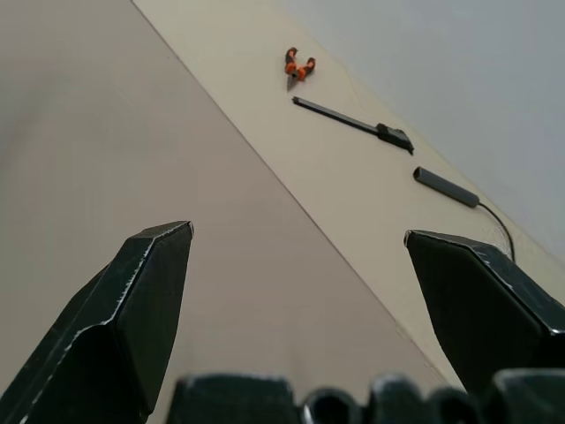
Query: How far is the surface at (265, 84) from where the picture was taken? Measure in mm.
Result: 549 millimetres.
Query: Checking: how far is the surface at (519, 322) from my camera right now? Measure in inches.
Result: 2.4 inches.
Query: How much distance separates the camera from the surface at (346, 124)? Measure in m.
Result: 0.572 metres.
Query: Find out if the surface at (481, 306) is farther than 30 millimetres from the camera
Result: Yes.
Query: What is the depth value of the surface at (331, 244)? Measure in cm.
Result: 36.7 centimetres.
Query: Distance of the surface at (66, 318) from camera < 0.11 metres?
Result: Yes.
